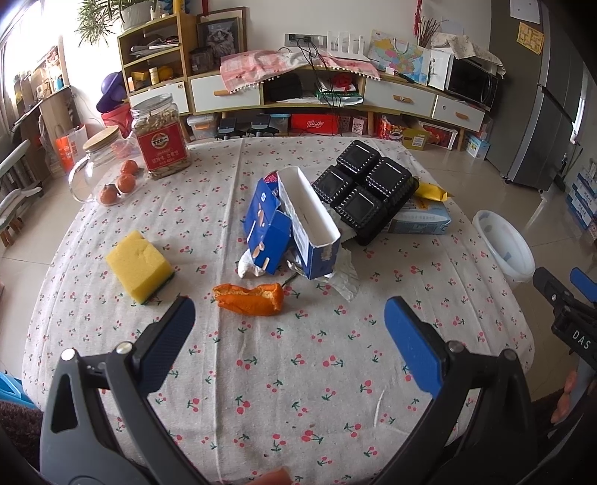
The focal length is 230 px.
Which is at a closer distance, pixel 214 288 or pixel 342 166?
pixel 214 288

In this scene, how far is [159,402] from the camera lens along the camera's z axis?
14.6 cm

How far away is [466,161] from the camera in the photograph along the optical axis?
1171mm

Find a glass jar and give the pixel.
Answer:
(161,142)

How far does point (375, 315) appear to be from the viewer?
219 mm

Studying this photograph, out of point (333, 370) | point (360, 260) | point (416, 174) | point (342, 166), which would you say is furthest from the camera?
point (416, 174)

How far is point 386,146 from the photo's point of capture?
0.47m

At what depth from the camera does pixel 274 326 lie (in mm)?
215

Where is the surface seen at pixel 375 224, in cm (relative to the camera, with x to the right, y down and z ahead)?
(10.5, -1.2, 26.4)

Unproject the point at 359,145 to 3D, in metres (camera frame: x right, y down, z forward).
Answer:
(0.097, -0.123, 0.290)

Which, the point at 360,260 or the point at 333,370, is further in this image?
the point at 360,260

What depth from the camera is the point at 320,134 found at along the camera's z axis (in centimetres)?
124.8

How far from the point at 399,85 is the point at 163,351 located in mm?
1414

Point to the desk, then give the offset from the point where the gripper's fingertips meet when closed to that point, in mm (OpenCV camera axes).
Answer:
(299, 373), offset (9, 91, 50)

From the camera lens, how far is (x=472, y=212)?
822 millimetres

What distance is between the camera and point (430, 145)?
1.26 meters

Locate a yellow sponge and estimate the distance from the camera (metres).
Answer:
[139,266], 0.218 metres

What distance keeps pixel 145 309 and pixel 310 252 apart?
198mm

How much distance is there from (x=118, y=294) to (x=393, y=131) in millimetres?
1374

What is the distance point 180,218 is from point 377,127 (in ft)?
4.28
